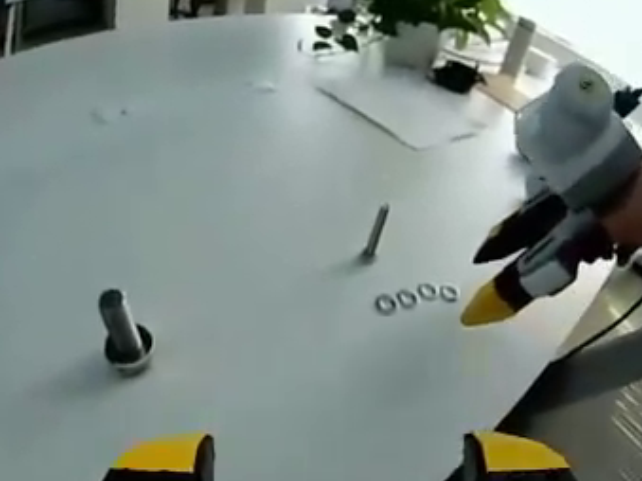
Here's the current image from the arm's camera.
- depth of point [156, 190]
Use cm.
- roughly 40.4 centimeters
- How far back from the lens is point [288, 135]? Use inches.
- roughly 21.0 inches
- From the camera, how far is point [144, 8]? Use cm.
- roughly 235.9 centimeters
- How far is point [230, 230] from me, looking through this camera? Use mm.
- roughly 377 millimeters
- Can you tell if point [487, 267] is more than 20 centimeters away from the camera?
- yes
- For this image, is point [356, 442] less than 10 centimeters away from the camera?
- no
